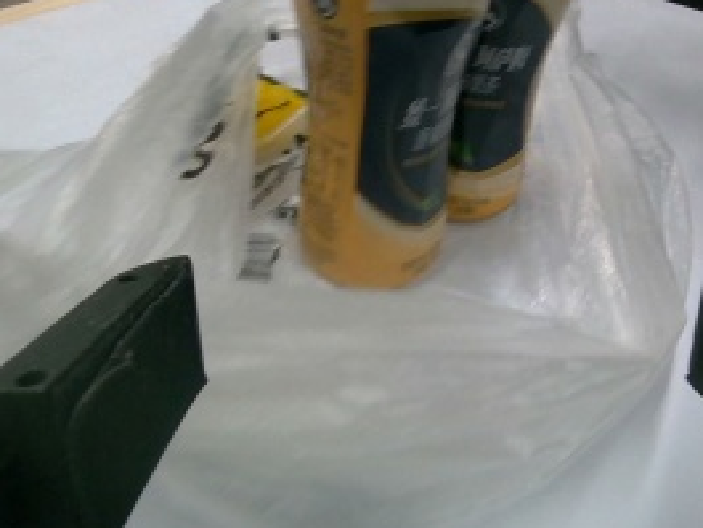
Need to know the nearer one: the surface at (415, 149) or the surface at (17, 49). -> the surface at (415, 149)
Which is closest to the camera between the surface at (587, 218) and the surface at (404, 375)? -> the surface at (404, 375)
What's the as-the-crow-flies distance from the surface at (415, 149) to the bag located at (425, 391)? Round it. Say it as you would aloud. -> eight centimetres
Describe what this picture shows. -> Two orange bottles with dark labels stand on a thin, whitish plastic bag on a white surface, with a yellow item behind them and dark gripper fingers at the edges.
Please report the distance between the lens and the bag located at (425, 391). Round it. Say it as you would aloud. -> twenty centimetres
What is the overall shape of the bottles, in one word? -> Cylindrical
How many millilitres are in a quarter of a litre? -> 250 millilitres
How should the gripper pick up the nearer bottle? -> Grip it gently around its sides, keep it upright, and avoid snagging the thin plastic.
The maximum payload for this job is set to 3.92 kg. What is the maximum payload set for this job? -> The maximum payload is set to 3.92 kg.
